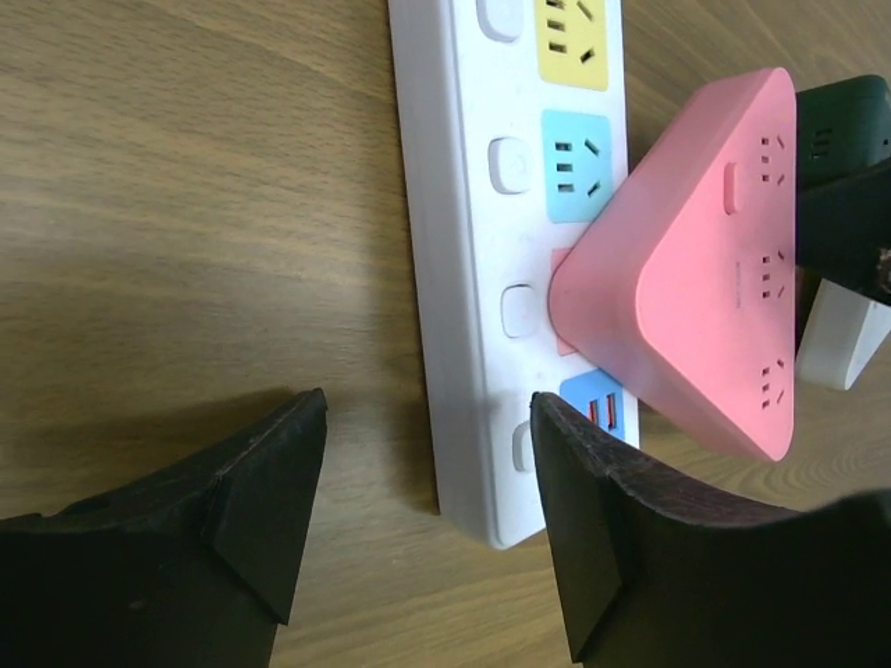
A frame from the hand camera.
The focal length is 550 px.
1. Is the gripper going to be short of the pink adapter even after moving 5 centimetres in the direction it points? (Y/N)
N.
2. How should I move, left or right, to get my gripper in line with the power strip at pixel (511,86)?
Right.
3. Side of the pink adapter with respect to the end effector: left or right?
Right.
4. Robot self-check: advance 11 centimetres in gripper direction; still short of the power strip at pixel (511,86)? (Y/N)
N.
